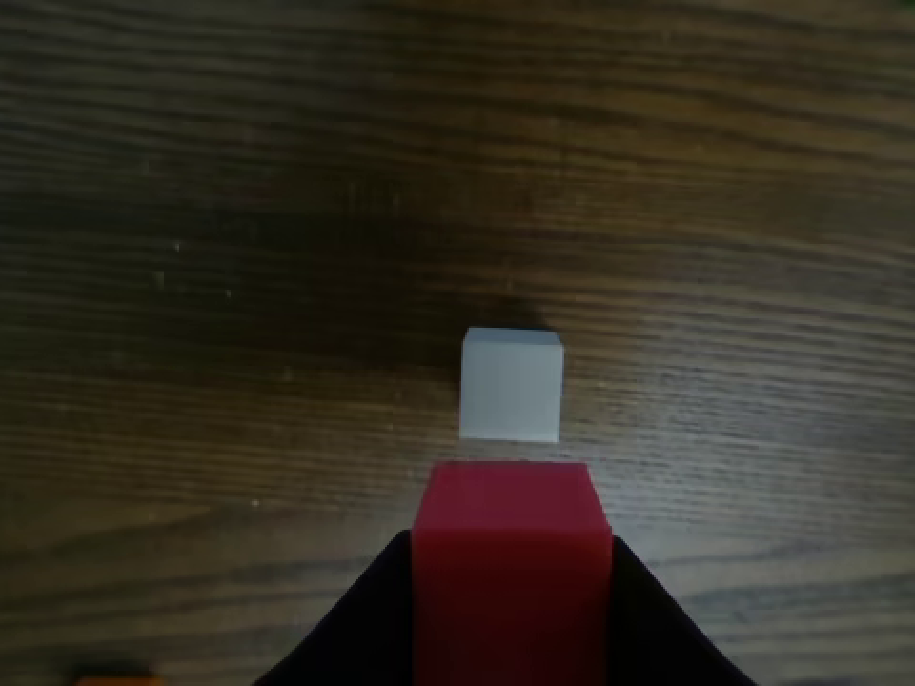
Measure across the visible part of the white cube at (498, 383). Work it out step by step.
True span ≈ 2.7 cm
Edges: (462, 382), (563, 387)
Span in pixels = sqrt((563 - 462)^2 + (387 - 382)^2) = 101 px
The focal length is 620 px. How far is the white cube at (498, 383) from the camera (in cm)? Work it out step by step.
Depth = focal length * true span / span in pixels = 620 * 2.7 / 101 = 16.6 cm
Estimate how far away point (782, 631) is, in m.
0.197
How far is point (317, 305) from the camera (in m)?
0.181
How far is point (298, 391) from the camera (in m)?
0.185
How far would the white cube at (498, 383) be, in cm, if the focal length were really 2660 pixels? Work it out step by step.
Depth = focal length * true span / span in pixels = 2660 * 2.7 / 101 = 71.1 cm
